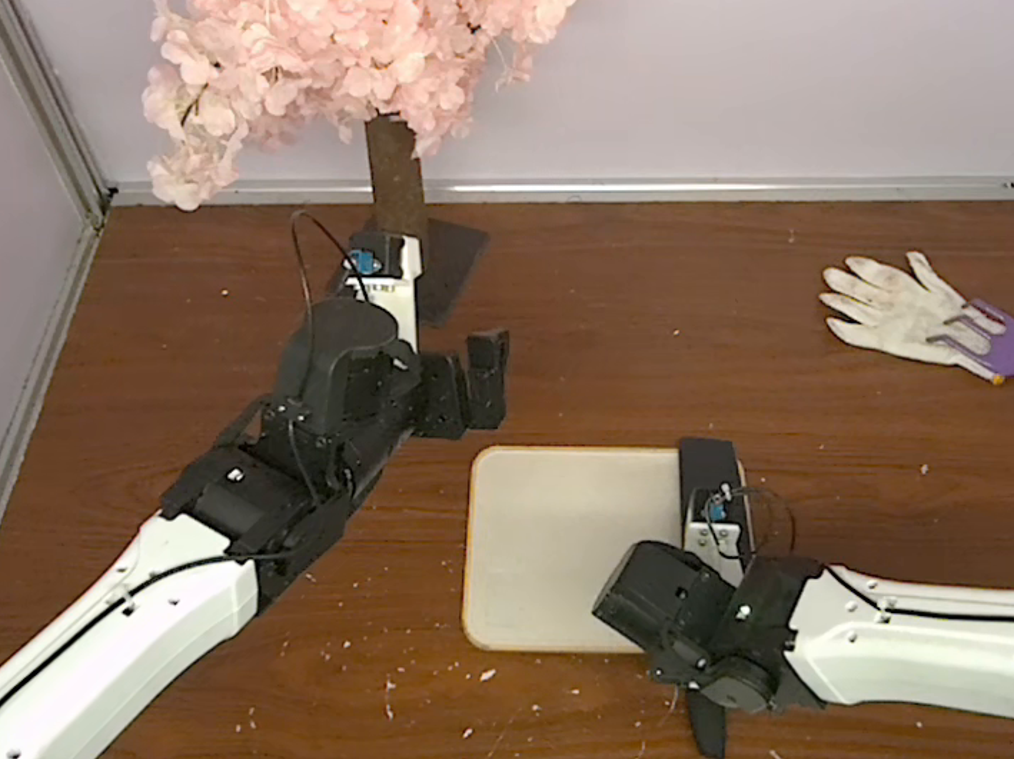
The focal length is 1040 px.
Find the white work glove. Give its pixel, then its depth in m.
(874, 303), 1.123 m
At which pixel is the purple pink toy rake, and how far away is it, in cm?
(1011, 356), 106.5 cm
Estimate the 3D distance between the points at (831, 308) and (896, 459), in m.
0.184
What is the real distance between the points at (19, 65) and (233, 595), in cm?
79.2
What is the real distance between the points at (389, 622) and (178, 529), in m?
0.406
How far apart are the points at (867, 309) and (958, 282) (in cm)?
11.6
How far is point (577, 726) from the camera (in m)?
0.849
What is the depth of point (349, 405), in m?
0.594
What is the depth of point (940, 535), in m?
0.947
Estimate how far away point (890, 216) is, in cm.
122.3
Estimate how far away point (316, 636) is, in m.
0.898
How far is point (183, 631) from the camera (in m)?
0.509
